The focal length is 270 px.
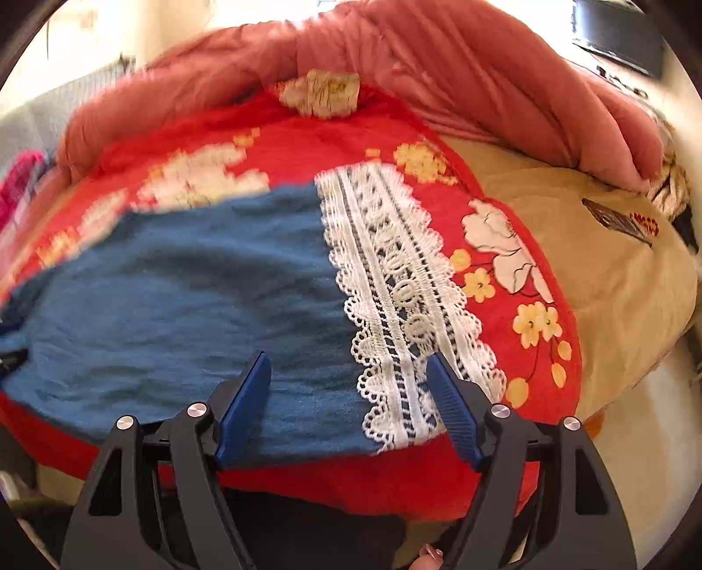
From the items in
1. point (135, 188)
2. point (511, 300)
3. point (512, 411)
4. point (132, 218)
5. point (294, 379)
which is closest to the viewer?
point (512, 411)

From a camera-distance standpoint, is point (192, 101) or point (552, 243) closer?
point (552, 243)

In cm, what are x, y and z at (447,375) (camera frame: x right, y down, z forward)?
(3.8, 3.3, 9.5)

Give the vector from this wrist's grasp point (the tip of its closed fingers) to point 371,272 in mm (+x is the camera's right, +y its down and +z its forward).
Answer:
(11, -46, 18)

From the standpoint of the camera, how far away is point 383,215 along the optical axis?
173mm

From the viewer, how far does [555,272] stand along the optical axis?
0.158 metres

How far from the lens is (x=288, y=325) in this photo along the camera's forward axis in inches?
5.16

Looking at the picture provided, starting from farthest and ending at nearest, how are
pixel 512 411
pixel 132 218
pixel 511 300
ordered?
pixel 132 218 → pixel 511 300 → pixel 512 411

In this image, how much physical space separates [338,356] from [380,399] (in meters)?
0.028

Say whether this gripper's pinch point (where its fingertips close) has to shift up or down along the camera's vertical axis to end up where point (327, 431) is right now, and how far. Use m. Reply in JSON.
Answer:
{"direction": "down", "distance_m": 0.024}

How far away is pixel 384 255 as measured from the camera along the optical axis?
0.505 ft

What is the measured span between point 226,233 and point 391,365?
0.147m

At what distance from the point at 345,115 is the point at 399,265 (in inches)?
14.51

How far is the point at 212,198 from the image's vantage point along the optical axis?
0.250 metres

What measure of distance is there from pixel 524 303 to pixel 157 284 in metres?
0.237

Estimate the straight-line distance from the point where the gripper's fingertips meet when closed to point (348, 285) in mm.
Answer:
41

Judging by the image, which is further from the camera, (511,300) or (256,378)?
(511,300)

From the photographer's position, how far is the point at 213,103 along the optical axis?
44.0 cm

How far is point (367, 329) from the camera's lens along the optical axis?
12.7cm

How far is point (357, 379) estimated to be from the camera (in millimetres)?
114

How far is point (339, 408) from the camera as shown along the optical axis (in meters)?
0.107

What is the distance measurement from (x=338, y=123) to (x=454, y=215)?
0.924 ft

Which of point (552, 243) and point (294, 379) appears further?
point (552, 243)

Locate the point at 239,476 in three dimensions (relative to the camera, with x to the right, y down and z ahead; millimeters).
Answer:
(-52, 89, 97)

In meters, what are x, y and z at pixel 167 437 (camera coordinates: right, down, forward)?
(-0.056, 0.046, 0.060)

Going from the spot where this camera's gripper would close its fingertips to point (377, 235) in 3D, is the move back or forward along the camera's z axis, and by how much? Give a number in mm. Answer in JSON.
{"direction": "forward", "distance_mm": 35}

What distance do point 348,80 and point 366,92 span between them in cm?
4.5
